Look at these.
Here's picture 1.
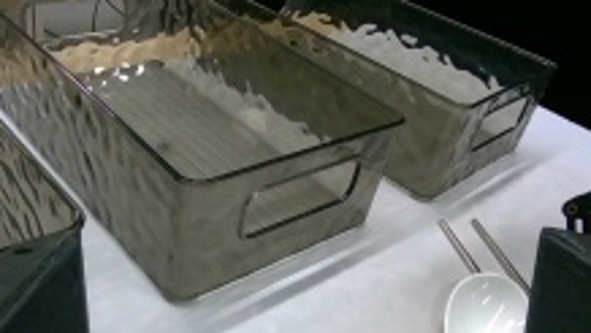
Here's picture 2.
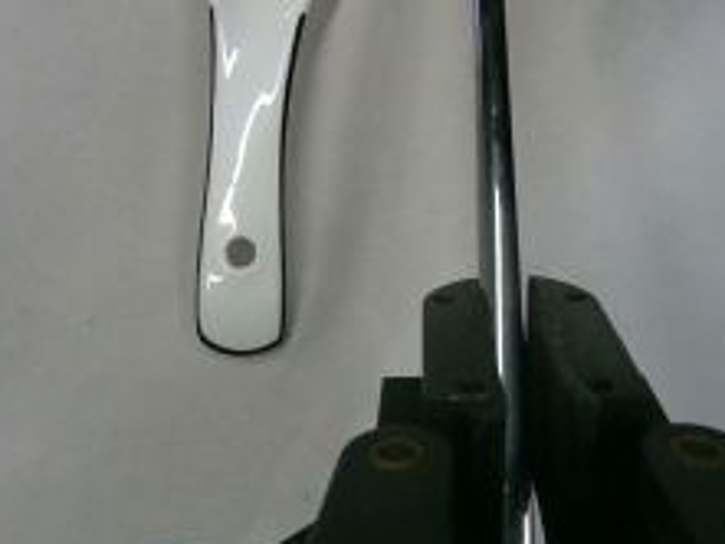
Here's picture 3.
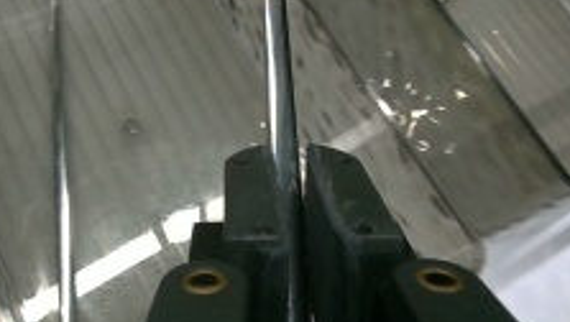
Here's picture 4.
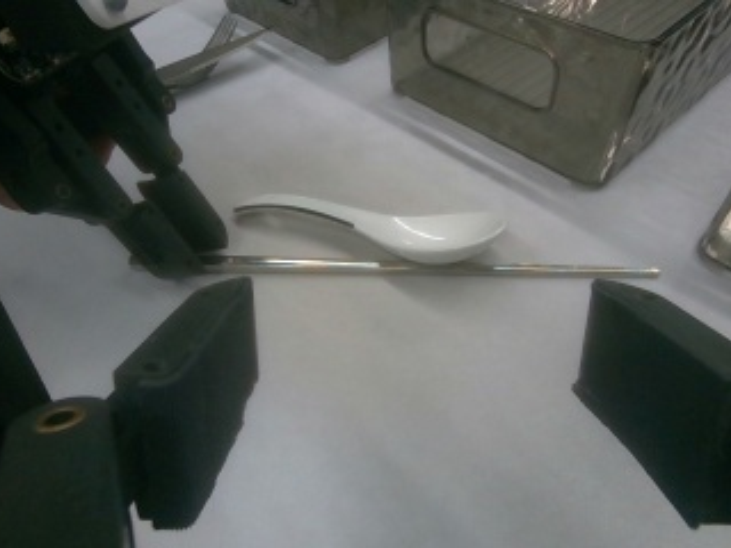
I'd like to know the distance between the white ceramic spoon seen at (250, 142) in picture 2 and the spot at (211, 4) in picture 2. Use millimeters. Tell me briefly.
Somewhere around 33 mm.
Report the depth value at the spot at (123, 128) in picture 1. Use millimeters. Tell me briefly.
275 mm, roughly.
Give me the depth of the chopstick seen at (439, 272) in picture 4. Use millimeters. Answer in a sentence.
The depth is 224 mm.
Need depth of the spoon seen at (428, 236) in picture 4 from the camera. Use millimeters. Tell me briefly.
219 mm, roughly.
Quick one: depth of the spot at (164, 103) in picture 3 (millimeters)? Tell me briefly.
Close to 272 mm.
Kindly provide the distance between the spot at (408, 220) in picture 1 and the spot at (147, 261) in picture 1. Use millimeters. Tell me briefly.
Straight line: 181 mm.
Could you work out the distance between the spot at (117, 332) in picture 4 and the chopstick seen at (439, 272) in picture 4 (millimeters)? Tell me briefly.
Close to 144 mm.
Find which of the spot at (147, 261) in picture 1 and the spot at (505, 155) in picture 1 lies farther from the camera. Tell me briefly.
the spot at (505, 155) in picture 1
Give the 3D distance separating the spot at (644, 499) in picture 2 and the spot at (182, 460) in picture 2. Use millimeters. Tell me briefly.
Close to 106 mm.
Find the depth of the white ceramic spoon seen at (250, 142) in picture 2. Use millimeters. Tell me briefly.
Close to 151 mm.
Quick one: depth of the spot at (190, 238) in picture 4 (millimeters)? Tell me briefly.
Approximately 232 mm.
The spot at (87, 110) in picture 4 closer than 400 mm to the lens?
yes
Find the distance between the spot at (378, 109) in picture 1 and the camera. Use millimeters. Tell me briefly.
356 mm, roughly.
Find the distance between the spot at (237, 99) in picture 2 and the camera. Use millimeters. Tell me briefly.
Looks like 152 mm.
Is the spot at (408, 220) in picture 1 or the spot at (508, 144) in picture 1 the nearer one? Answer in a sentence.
Pretty sure it's the spot at (408, 220) in picture 1.
